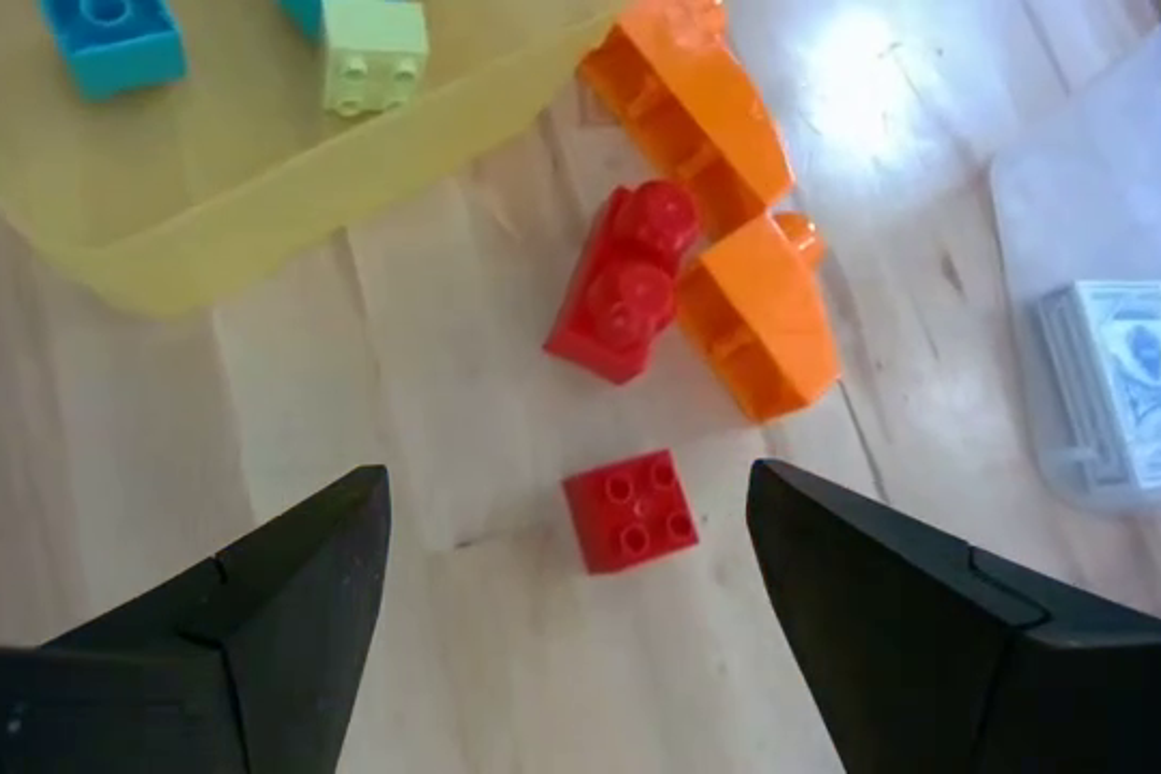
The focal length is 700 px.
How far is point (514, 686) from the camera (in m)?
0.209
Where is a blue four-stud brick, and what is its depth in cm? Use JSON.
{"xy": [119, 39], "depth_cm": 20.0}
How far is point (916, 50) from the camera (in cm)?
34.9
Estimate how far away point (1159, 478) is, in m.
0.282
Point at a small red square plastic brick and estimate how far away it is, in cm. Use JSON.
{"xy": [631, 508], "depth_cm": 21.5}
